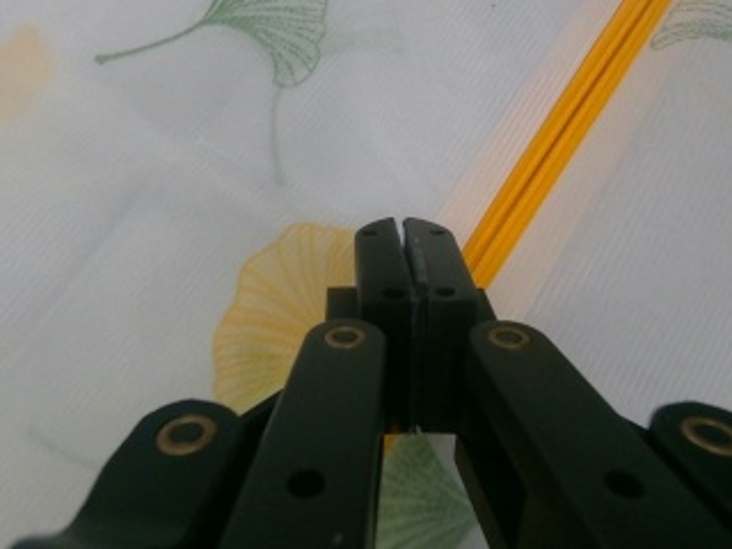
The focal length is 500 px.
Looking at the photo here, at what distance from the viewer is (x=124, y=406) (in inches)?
4.11

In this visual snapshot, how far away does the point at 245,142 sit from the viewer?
12.1 centimetres

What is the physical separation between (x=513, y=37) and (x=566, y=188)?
43mm

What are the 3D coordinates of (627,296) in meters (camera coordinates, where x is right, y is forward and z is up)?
(0.059, 0.111, -0.005)

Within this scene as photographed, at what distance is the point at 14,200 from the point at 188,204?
0.041 meters

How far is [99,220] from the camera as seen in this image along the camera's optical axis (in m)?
0.115

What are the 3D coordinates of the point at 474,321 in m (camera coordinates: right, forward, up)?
(0.015, 0.071, -0.007)

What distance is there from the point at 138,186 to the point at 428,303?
0.272 ft

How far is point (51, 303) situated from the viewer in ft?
0.360

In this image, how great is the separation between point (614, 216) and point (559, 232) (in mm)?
14

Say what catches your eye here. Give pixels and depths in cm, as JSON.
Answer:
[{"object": "orange zipper strip", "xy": [554, 138], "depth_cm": 12.1}]

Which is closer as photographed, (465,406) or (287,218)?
(465,406)

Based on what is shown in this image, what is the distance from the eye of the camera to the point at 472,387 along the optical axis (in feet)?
0.210

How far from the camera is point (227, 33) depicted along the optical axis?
0.129m

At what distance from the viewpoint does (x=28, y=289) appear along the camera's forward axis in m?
0.110

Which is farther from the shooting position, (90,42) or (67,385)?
(90,42)

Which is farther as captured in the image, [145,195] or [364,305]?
[145,195]

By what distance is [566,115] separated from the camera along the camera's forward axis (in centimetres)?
12.2
